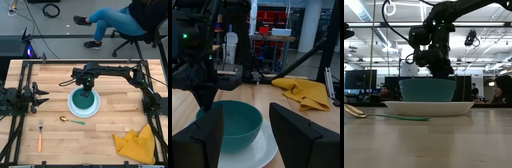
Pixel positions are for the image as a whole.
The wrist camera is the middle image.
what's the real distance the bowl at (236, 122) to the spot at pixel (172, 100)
~0.9 ft

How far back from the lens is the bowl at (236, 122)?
~1.3 ft

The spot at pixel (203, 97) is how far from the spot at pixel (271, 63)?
~10.7 ft

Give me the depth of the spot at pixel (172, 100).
~1.7 ft

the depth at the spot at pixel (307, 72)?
~11.7 ft

